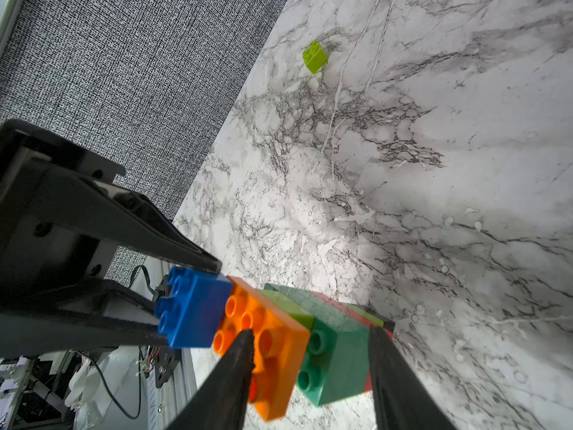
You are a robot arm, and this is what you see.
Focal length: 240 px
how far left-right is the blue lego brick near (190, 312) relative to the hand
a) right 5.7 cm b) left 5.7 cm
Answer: b
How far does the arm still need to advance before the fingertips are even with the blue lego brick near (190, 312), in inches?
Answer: 0.7 in
